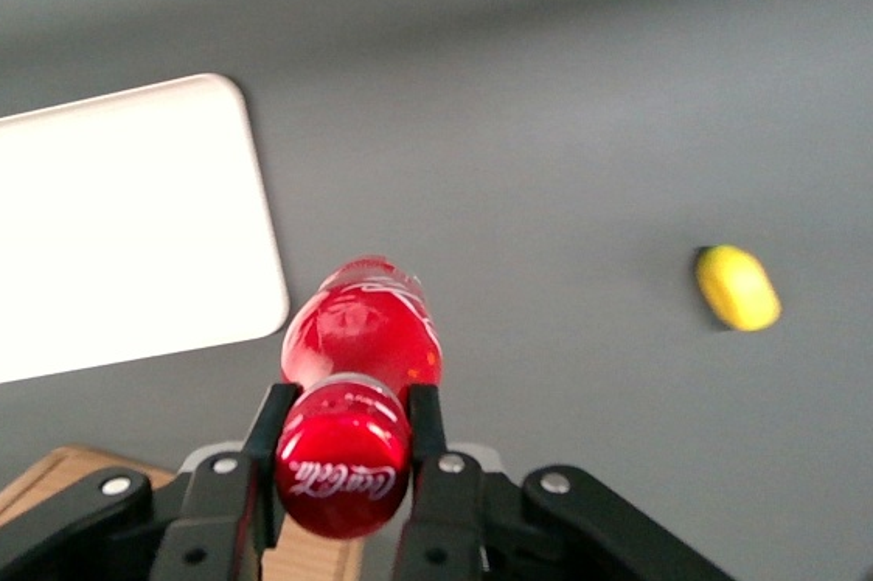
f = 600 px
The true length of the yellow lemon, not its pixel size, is 8 cm.
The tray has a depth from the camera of 59 cm.
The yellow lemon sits 53 cm from the camera.
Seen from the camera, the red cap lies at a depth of 11 cm.
